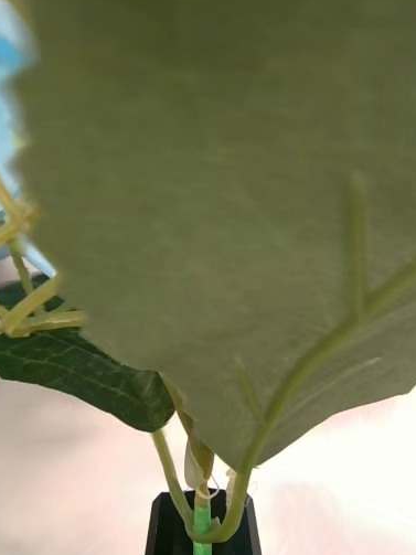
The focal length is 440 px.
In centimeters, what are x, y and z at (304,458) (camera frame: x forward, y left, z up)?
(14.9, -3.3, -6.3)

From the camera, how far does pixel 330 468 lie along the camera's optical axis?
0.484ft

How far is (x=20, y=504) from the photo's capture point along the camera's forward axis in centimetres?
15.9

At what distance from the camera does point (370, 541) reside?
0.15 meters

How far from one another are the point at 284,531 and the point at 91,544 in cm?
7.1

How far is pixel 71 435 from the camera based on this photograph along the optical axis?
0.16 m

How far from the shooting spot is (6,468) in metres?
0.16

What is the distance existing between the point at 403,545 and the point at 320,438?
44 millimetres

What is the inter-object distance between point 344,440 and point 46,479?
0.11 metres

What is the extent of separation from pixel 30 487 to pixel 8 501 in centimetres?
1.1

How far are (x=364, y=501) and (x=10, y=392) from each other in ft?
0.44

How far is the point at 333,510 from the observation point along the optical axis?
14.7 cm

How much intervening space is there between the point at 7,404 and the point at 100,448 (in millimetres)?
40

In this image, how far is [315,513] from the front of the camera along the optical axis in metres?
0.15

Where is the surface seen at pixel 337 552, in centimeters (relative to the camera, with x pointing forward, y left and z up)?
(14.6, -4.4, -9.4)

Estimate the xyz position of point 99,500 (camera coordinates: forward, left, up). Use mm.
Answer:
(156, 40, -82)

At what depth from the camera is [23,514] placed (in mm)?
158

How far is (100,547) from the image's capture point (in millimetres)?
155
